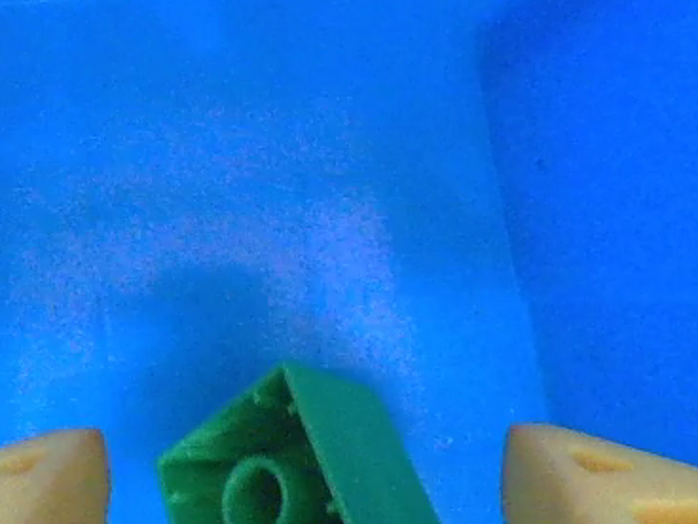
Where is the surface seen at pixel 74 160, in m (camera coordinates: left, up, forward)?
(0.052, 0.019, 0.138)

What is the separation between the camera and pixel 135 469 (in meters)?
0.138

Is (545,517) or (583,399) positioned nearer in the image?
(545,517)

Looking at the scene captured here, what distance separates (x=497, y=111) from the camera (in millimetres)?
150

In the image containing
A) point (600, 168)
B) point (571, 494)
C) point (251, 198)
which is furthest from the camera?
point (251, 198)

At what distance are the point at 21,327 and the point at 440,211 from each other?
0.083 metres

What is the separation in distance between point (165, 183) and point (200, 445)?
0.049 m

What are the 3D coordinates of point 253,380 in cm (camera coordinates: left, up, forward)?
(1.8, -2.2, 14.3)

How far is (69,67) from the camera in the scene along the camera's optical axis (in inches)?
5.42

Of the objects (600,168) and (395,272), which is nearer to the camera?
(600,168)

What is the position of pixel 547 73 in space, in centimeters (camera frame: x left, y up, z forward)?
(-3.5, 3.4, 13.3)

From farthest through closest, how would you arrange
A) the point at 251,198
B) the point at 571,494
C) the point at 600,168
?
the point at 251,198
the point at 600,168
the point at 571,494

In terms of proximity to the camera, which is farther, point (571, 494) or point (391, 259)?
point (391, 259)

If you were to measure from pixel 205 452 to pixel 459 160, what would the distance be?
2.93 inches

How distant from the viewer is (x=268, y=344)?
144mm

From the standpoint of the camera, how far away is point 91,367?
0.450 feet

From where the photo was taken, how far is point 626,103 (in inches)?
4.51

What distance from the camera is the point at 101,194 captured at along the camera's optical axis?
0.139 metres

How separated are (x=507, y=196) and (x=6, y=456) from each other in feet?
0.342

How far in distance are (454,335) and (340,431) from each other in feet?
0.117

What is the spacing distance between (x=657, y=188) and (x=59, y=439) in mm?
88

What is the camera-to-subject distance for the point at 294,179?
14.6 centimetres

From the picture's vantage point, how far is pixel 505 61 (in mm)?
145
